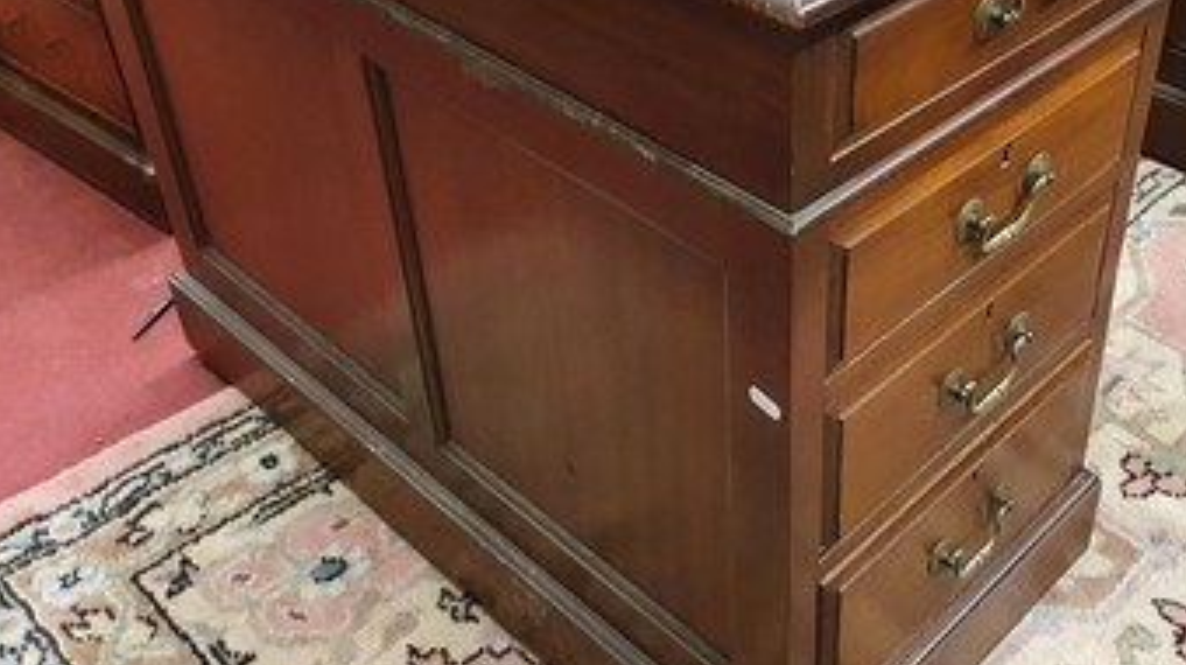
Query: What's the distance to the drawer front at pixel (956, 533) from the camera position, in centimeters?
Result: 168.2 centimeters
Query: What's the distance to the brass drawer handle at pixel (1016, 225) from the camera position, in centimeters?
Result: 149.1 centimeters
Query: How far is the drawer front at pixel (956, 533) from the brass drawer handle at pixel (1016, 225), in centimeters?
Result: 33.2 centimeters
